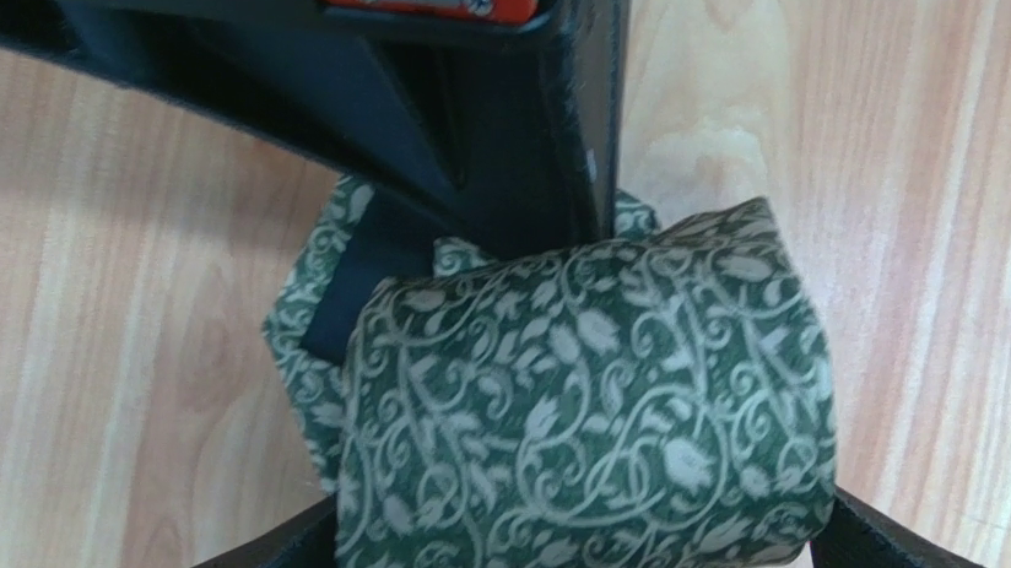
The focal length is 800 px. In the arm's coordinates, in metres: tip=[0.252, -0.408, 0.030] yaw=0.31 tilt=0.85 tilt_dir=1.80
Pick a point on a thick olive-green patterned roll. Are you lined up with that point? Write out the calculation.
Thick olive-green patterned roll: pixel (585, 465)
Spot straight below the gripper: (595, 502)
Offset right in the picture ≈ -0.006 m
Offset up in the picture ≈ 0.012 m
Picture right, in the arm's axes = (cos(yaw), sin(yaw)) = (cos(0.31), sin(0.31)) = (0.952, 0.305)
Picture up, in the arm's axes = (-sin(yaw), cos(yaw)) = (-0.305, 0.952)
Move = offset right × picture right + offset up × picture up = -0.006 × (0.952, 0.305) + 0.012 × (-0.305, 0.952) = (-0.009, 0.010) m
Target = tip + move = (0.252, -0.408) + (-0.009, 0.010) = (0.243, -0.398) m
Distance to move = √((-0.009)² + 0.010²) = 0.013 m
Lined up (within 0.02 m)? 0.013 < 0.02, so yes
